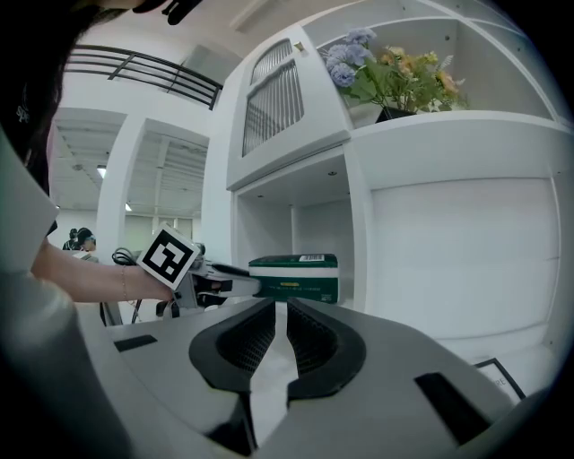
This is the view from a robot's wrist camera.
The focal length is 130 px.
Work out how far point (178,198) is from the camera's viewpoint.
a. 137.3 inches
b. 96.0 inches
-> a.
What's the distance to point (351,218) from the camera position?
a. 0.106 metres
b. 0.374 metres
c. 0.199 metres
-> b.
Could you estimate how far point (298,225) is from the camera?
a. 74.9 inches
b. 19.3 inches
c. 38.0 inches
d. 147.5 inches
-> b.
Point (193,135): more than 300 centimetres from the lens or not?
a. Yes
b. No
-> b.
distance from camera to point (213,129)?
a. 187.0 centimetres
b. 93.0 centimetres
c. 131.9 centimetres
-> c.
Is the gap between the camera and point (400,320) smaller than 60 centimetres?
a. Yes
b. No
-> a.
